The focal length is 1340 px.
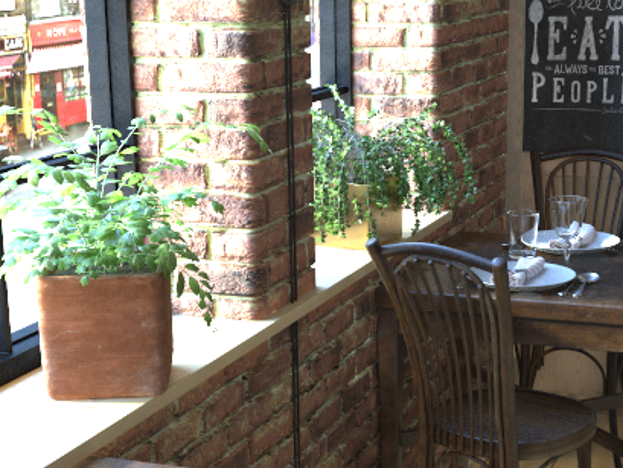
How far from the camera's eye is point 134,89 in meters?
2.63

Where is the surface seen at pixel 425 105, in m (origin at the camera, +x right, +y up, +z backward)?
(0.31, 0.35, -3.69)

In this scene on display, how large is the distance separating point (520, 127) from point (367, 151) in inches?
53.0

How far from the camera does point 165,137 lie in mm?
2628

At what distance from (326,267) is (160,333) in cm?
97

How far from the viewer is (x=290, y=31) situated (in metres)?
2.68

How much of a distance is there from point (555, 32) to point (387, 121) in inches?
34.3

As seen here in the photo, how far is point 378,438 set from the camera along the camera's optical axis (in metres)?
3.37

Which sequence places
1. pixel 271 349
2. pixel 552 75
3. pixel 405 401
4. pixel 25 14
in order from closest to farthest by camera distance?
pixel 25 14 → pixel 271 349 → pixel 405 401 → pixel 552 75

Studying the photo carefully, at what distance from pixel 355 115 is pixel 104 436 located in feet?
6.22

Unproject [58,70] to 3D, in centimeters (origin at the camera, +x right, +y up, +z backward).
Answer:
(-46, 29, -247)

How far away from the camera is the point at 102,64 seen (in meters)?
2.61

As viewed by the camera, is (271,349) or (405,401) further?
(405,401)

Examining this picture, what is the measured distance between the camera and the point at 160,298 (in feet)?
7.05

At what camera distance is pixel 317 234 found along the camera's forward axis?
10.9ft

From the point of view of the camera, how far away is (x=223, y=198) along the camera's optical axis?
2.61 m

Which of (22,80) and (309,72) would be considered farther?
(309,72)

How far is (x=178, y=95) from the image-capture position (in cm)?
261

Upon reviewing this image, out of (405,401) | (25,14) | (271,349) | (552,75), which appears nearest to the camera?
(25,14)

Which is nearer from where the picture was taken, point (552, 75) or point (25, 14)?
point (25, 14)

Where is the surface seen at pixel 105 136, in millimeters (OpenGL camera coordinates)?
(-346, 162, -2282)

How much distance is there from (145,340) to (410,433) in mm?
1364

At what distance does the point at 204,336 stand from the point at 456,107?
1.54 m
